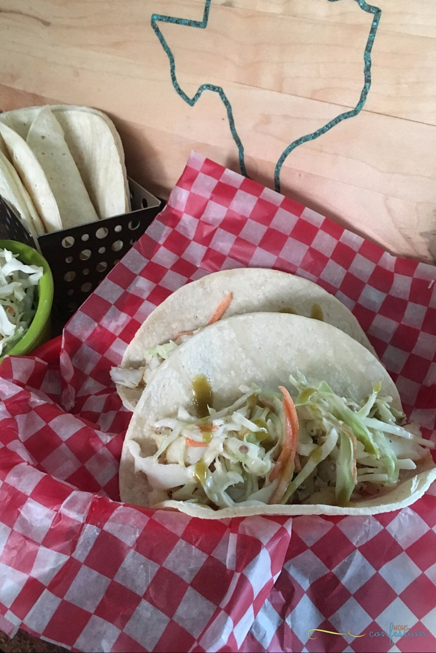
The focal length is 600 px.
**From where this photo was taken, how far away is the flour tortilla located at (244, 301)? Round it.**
Approx. 0.34 m

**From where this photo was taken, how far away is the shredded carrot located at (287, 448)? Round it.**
Approx. 0.28 m

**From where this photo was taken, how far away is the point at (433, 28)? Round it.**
Approx. 0.29 m

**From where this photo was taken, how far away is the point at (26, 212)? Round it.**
Approx. 0.36 m

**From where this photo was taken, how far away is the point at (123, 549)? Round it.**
Approx. 0.25 m

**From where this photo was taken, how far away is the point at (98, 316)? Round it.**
Approx. 0.36 m

